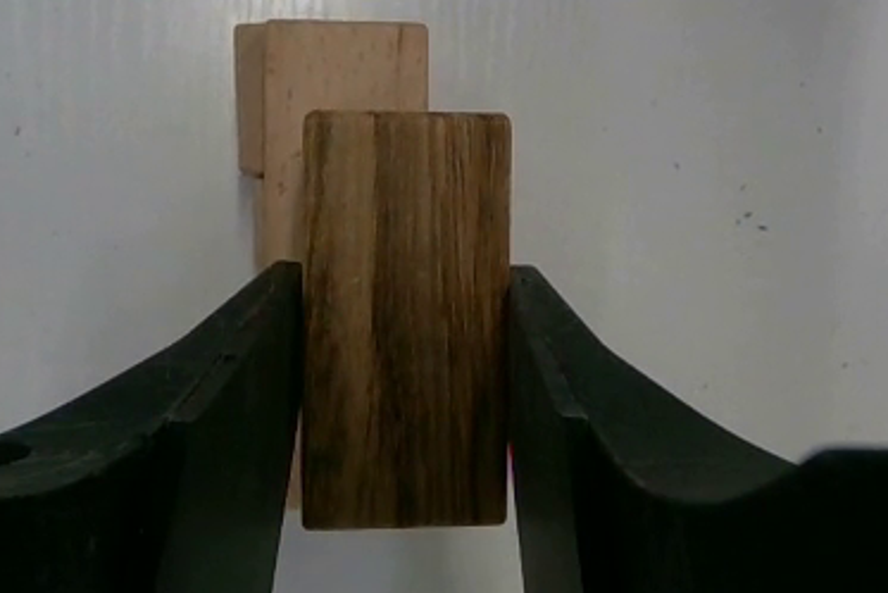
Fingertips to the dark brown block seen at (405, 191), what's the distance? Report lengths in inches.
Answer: 0.9 in.
